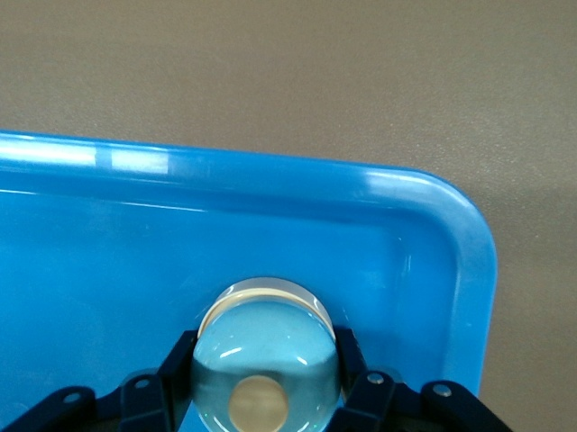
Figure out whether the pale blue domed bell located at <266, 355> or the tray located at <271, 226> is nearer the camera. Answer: The pale blue domed bell.
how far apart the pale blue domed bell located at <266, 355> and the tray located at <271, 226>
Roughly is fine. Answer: 2 inches.
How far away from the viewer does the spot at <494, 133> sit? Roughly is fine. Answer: 6 inches.
